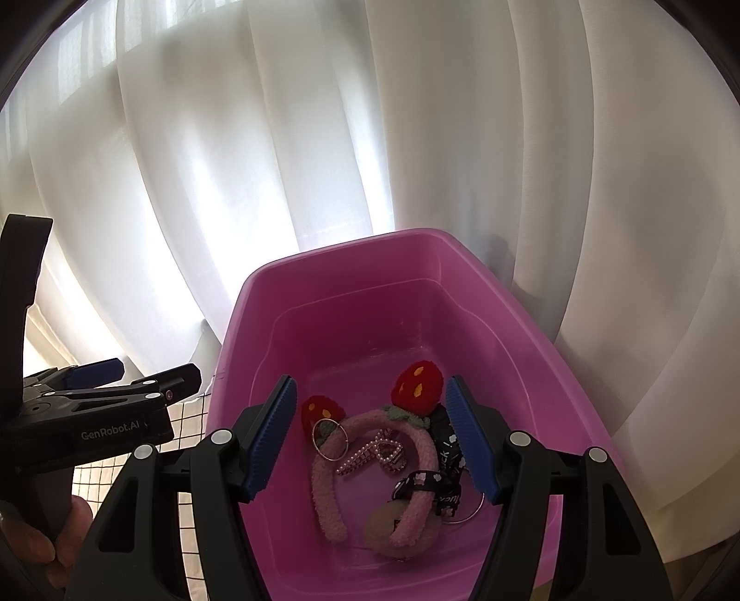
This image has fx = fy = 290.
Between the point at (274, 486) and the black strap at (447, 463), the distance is 160 millimeters.
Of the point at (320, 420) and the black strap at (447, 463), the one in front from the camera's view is the black strap at (447, 463).
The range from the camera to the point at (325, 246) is 357 millimeters.
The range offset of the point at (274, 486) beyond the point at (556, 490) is 146 millimeters.
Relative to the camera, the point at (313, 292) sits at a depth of 349 millimeters.
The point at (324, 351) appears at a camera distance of 402 millimeters.
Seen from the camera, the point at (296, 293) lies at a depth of 344 millimeters.
